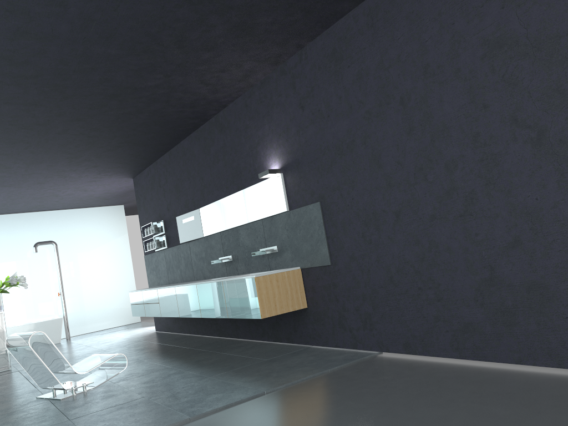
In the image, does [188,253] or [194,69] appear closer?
[194,69]

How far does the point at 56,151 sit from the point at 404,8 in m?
6.63

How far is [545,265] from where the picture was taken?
3924mm

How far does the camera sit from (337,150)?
583 centimetres

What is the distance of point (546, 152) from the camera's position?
3.83m

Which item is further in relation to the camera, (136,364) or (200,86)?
(136,364)

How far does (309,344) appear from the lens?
22.0ft

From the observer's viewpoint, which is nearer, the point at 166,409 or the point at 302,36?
the point at 166,409

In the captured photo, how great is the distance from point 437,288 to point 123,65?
170 inches

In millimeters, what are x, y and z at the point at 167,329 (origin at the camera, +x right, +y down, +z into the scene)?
(-2669, 2412, 11243)

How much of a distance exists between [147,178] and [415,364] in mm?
8185

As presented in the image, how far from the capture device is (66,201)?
44.6 ft

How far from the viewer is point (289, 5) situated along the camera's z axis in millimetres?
5058

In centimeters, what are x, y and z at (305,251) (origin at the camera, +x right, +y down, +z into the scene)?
(29, 37, 652)

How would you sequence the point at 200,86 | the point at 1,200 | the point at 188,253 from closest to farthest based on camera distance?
1. the point at 200,86
2. the point at 188,253
3. the point at 1,200

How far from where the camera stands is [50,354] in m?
6.17

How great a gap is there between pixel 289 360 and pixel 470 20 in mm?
4133

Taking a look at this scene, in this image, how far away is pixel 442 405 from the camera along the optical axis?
361 centimetres

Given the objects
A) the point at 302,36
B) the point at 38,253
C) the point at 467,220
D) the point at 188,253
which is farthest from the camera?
the point at 38,253

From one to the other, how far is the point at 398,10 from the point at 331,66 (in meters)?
1.09

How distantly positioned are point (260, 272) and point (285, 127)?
225cm

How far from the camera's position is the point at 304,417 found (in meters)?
3.85

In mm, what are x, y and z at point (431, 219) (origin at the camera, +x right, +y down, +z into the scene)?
(1442, -37, 4796)
